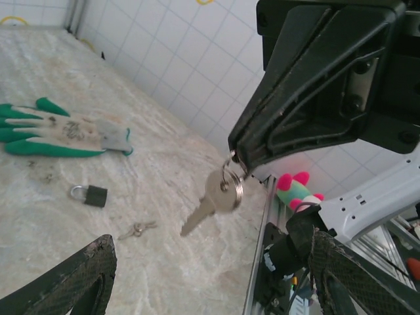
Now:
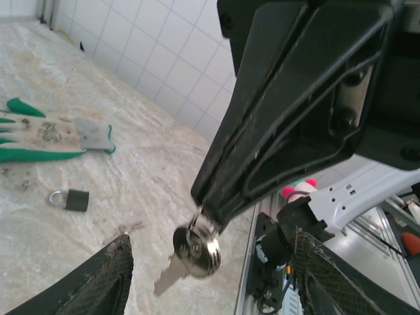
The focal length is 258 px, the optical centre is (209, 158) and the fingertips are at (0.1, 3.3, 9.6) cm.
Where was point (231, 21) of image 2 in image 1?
[266, 20]
